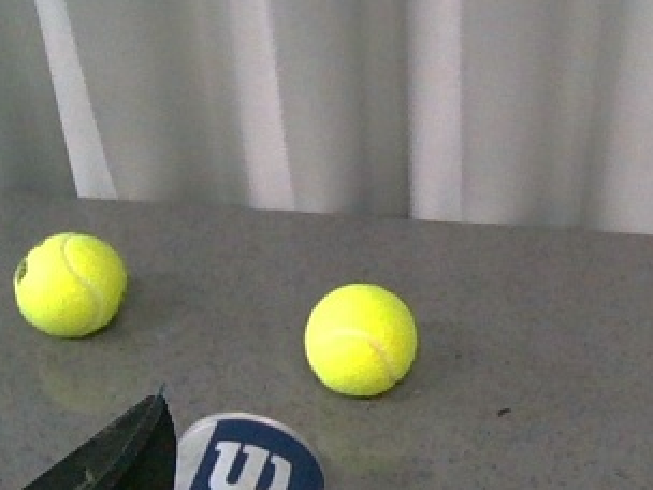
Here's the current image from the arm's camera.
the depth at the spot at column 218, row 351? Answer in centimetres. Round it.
59
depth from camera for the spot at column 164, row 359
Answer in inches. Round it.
23
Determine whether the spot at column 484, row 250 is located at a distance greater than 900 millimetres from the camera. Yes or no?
no
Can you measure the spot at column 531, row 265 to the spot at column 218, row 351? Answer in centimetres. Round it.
25
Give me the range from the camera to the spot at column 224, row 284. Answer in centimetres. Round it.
66
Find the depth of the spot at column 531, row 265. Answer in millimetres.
661
